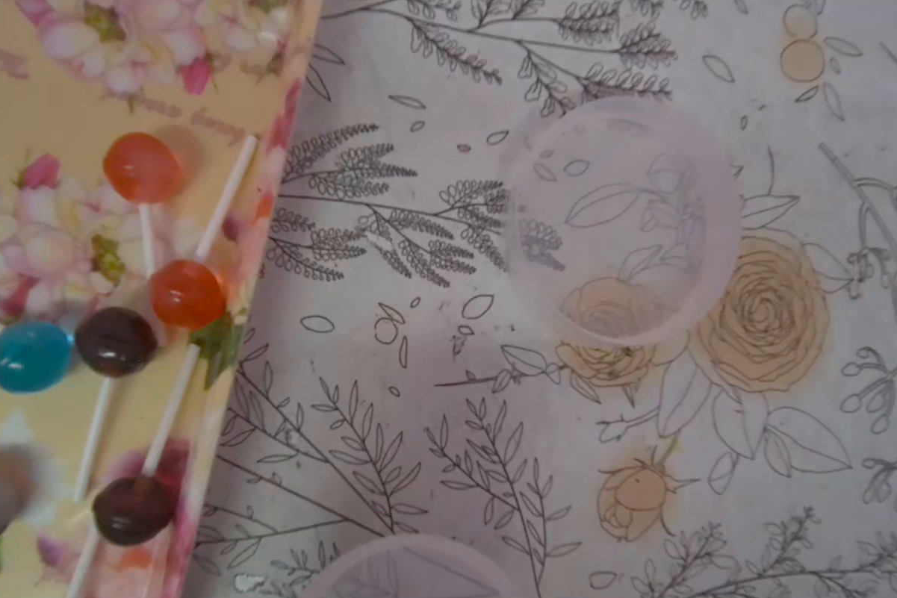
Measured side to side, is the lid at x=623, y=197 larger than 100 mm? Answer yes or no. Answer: no
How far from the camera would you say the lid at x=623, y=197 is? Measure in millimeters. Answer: That's 130 mm.
